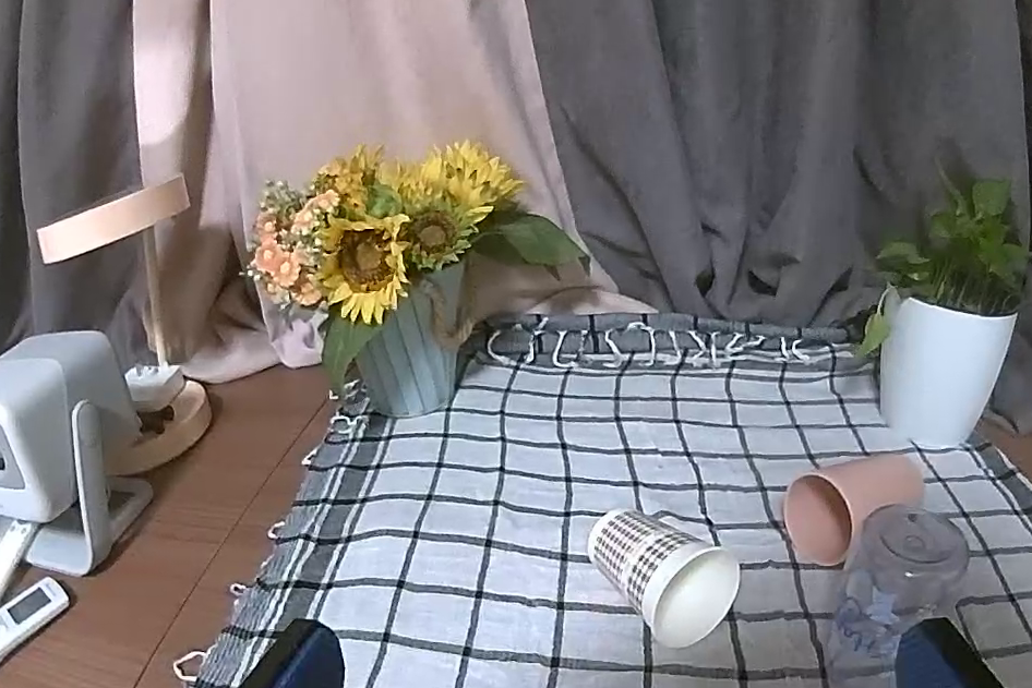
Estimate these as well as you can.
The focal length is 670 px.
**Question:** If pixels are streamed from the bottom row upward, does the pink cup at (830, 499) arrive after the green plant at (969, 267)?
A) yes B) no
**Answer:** B)

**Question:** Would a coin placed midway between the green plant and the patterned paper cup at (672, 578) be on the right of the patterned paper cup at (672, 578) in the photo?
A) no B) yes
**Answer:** B)

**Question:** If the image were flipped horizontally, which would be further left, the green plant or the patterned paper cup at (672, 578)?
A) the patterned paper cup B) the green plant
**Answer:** B)

